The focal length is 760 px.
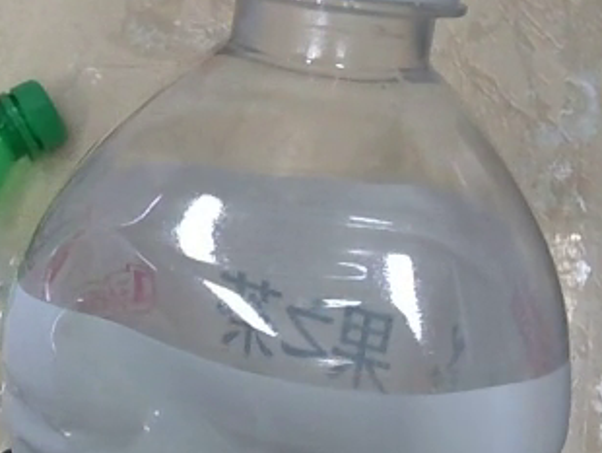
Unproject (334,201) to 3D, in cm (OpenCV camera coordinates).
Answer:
(0.4, -0.3, 8.6)

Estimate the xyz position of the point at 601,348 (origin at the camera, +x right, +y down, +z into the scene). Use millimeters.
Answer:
(124, 51, 308)

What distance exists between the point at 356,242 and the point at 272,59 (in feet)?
0.08

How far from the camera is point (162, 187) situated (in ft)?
0.29

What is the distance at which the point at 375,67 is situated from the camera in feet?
0.30

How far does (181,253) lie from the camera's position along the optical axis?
84 millimetres

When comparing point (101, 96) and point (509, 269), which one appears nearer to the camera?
point (509, 269)

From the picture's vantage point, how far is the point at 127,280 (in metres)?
0.08

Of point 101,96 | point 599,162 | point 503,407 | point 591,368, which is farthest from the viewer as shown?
point 101,96

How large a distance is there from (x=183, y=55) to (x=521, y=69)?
0.15 m

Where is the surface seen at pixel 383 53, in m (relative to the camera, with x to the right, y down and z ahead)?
(0.010, -0.020, 0.091)

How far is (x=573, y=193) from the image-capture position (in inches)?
12.96

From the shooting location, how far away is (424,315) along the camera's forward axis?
0.267 feet

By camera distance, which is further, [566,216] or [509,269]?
[566,216]

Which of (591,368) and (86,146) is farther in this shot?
(86,146)

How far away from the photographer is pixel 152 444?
82 millimetres

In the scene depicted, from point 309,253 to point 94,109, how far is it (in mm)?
296

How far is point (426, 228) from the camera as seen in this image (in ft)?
0.28

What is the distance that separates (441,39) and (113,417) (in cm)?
30.4

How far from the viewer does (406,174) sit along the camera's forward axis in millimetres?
90

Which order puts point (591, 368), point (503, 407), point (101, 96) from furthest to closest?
1. point (101, 96)
2. point (591, 368)
3. point (503, 407)
